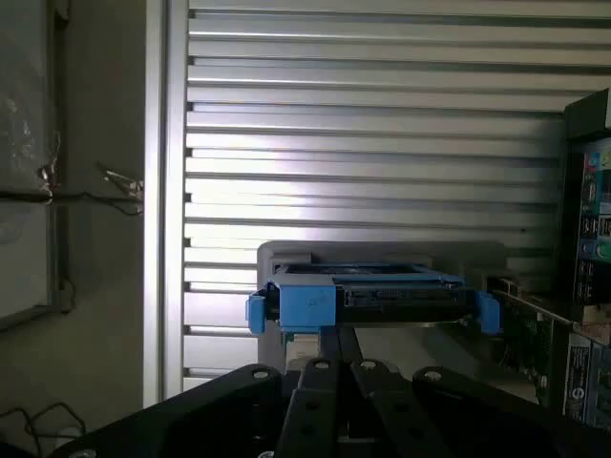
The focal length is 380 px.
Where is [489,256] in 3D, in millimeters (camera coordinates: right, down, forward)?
(162, 20, 329)

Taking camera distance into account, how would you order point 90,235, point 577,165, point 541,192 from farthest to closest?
point 90,235
point 541,192
point 577,165

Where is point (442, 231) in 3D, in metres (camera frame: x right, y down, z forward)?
(0.121, -0.002, 0.331)

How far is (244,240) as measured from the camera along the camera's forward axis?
336 mm

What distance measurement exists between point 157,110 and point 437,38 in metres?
0.250

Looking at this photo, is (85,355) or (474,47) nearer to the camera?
(474,47)

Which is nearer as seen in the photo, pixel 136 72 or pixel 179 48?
pixel 179 48

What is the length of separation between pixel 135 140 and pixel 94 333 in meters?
0.613

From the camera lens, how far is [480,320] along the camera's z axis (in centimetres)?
17.2

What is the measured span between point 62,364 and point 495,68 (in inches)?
54.69

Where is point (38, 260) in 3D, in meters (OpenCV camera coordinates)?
(-0.757, 0.075, 1.057)

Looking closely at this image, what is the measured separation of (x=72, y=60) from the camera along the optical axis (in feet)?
3.636

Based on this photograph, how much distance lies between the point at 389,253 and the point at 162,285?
207 millimetres

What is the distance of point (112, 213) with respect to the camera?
1148mm

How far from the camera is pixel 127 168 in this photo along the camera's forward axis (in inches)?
43.95

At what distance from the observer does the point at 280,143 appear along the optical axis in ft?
1.080

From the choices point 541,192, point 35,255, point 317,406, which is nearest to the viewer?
point 317,406

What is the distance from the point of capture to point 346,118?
32.7 cm

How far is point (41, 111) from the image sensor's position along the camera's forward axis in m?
1.026

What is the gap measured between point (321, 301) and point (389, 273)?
0.222 feet

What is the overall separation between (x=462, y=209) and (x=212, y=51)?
260mm

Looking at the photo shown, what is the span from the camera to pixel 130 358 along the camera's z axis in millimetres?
1168
